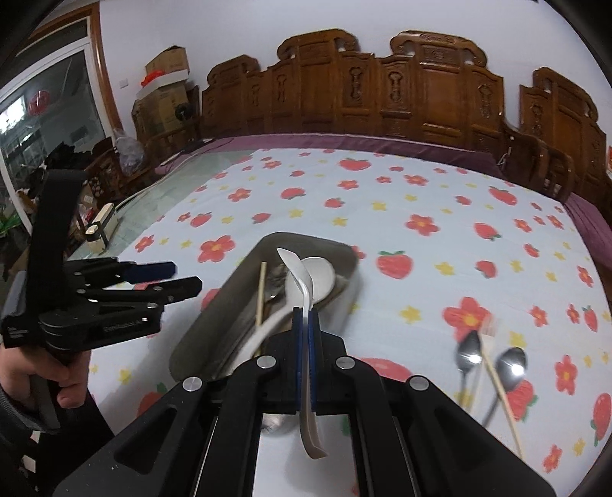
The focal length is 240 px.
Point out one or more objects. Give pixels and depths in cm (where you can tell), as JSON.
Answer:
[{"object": "strawberry-print cloth", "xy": [402, 213], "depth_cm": 37.6}, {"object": "tabletop", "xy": [179, 179], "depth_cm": 70.5}, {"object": "metal tray", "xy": [344, 256], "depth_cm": 26.2}, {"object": "chopstick", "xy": [501, 389]}]

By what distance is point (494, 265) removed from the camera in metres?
0.26

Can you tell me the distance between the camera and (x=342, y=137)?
1098mm

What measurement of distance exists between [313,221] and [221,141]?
1.51 meters

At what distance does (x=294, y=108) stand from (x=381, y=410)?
1532 millimetres

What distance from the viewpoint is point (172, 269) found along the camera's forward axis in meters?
0.21

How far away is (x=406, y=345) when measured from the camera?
21.5 cm

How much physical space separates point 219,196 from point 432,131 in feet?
3.48

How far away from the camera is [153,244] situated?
0.43m

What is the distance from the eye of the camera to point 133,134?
1486mm

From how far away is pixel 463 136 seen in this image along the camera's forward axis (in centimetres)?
86.2

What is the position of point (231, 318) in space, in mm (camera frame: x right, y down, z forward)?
(-84, 70, 257)

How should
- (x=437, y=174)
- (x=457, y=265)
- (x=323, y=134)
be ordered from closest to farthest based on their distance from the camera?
(x=457, y=265) → (x=437, y=174) → (x=323, y=134)

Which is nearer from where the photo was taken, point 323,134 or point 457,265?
point 457,265

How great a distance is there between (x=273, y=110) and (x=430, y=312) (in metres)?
1.52

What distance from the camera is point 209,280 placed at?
323mm

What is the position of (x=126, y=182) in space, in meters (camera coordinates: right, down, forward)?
(-1.238, -0.525, 1.222)

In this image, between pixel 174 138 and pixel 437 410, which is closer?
pixel 437 410
